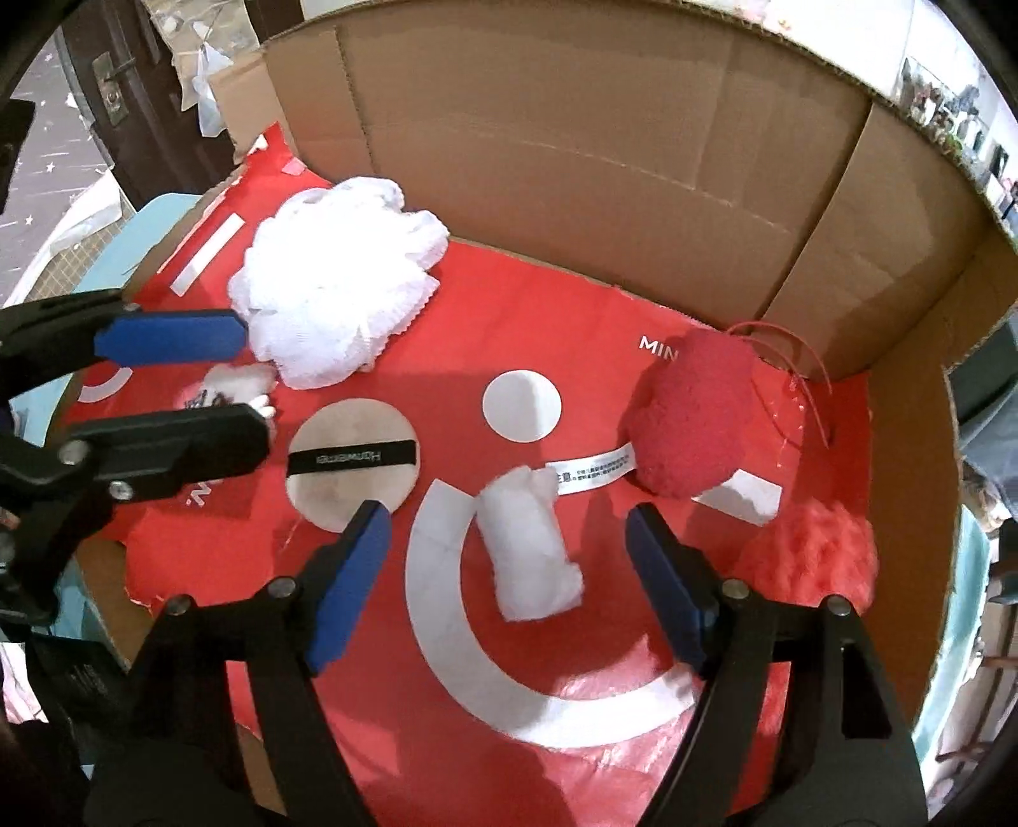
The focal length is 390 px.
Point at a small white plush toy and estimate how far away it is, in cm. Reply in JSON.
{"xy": [539, 584], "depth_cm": 11.0}
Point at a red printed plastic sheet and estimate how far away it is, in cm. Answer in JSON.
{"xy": [578, 701], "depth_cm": 10.8}
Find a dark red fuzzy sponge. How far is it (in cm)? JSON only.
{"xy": [687, 437], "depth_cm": 12.6}
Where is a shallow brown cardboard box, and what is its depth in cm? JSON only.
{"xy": [669, 153], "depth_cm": 11.1}
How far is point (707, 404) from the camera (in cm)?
12.7
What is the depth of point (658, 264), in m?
0.157
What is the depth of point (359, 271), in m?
0.132
